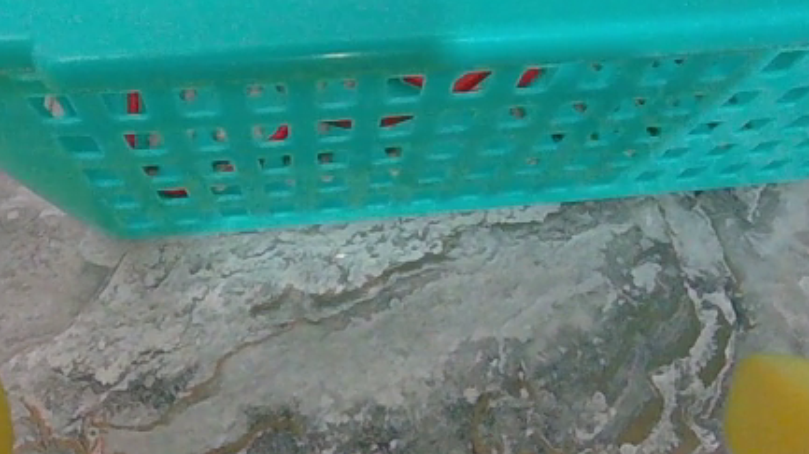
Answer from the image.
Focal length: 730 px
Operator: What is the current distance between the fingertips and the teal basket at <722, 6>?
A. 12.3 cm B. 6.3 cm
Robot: B.
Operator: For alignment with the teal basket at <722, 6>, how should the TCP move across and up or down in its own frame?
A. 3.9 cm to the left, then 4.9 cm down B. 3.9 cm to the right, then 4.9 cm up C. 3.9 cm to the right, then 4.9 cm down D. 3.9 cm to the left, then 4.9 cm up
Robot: B.
